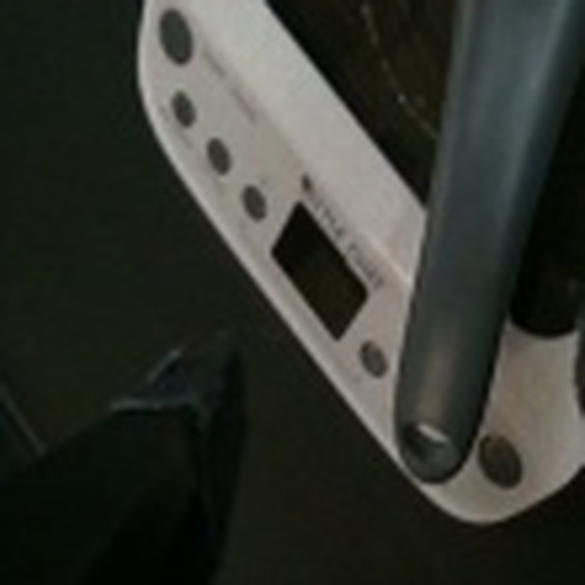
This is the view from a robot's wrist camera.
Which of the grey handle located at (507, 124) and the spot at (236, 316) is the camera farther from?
the spot at (236, 316)
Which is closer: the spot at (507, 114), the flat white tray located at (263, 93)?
the spot at (507, 114)
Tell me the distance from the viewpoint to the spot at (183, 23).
0.248 m
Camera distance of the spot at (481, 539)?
0.244 m
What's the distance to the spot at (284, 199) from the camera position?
0.246 m
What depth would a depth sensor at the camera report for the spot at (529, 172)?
0.177 m
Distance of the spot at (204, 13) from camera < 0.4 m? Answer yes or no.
yes
